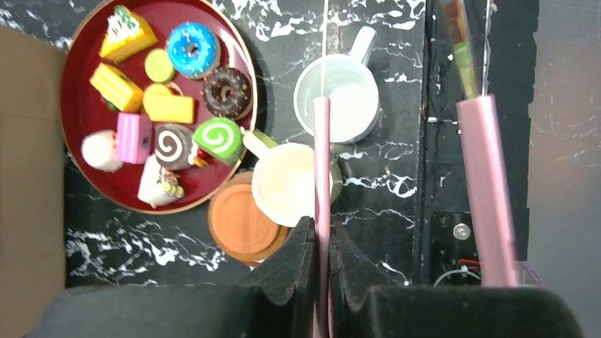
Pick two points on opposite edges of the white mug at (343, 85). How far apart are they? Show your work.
Physical span ≈ 8.3 cm
Endpoints: (295, 88), (376, 83)
Span in the image = √((376 − 295)² + (88 − 83)²) = 81 px
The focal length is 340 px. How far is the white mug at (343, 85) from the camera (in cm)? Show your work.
Distance = focal length × physical span / span in the image = 340 × 8.3 / 81 = 34.8 cm
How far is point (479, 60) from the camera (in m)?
0.40
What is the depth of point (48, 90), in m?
0.47
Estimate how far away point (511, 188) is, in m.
0.40
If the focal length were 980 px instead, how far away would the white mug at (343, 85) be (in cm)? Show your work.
Distance = focal length × physical span / span in the image = 980 × 8.3 / 81 = 100.4 cm
